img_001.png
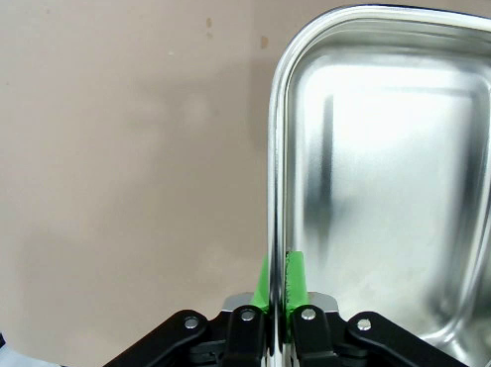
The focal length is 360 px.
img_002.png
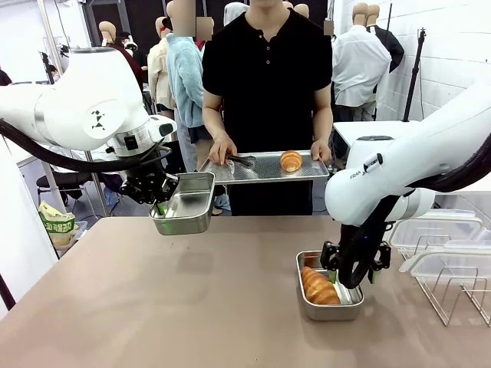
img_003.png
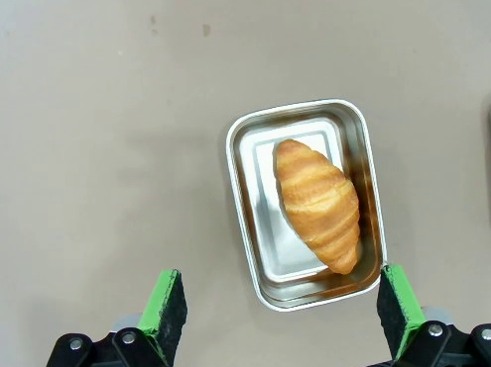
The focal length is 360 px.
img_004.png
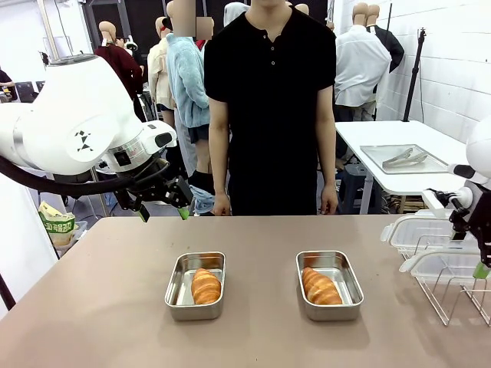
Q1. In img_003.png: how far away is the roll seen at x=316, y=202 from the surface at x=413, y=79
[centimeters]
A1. About 18.3 centimetres.

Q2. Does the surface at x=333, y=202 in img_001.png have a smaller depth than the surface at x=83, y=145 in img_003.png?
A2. Yes.

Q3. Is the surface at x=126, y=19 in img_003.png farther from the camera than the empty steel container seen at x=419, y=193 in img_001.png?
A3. Yes.

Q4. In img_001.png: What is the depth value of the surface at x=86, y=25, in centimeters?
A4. About 33.6 centimetres.

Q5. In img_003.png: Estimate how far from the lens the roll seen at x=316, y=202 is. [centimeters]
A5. About 31.7 centimetres.

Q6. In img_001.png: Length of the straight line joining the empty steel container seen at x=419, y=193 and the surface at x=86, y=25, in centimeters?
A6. About 35.7 centimetres.

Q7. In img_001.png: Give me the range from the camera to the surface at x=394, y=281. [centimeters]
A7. About 23.8 centimetres.

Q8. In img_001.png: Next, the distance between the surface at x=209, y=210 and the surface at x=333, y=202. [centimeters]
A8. About 17.5 centimetres.

